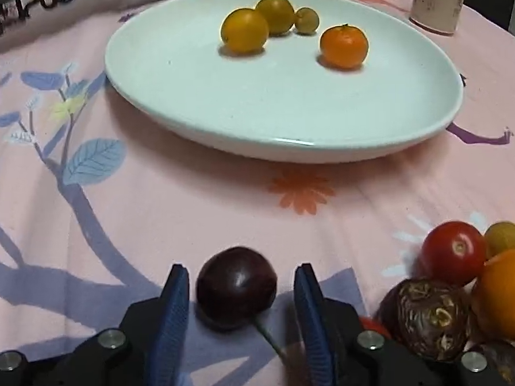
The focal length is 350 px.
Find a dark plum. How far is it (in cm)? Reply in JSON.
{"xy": [235, 286], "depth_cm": 11.1}
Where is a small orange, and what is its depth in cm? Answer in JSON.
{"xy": [510, 289], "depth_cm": 10.3}
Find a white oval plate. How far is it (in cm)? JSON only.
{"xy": [271, 104], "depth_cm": 21.9}
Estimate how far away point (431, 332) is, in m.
0.104
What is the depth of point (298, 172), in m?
0.185
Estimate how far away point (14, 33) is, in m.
0.319
